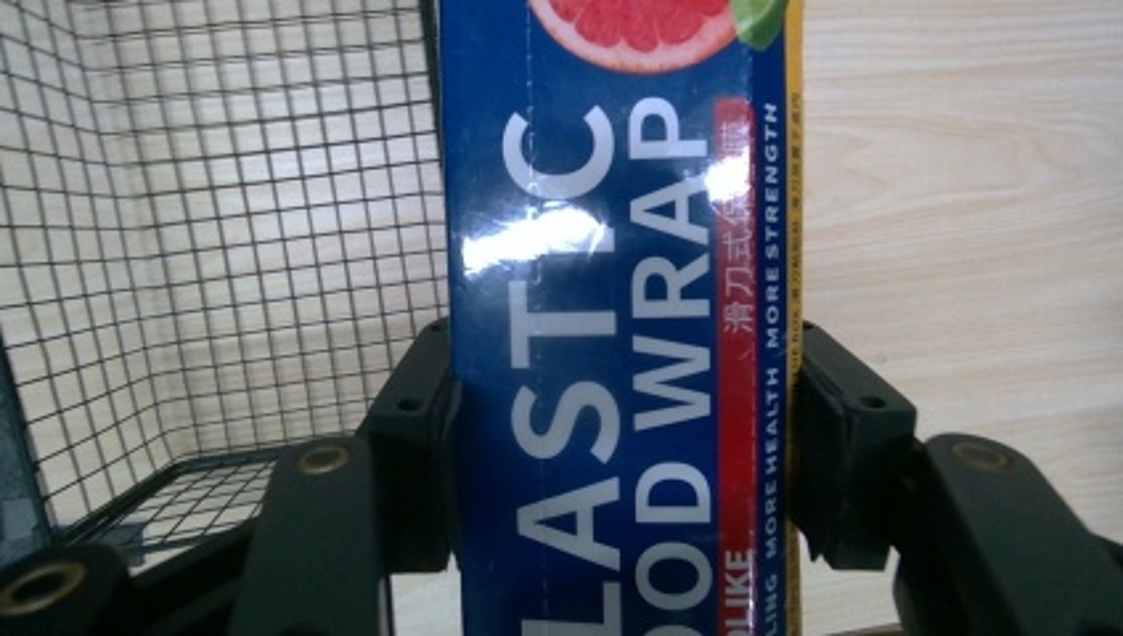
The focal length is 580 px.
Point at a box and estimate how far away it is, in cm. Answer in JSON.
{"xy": [621, 115], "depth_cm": 7.5}
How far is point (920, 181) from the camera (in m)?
0.28
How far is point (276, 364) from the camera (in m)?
0.26
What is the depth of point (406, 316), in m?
0.27
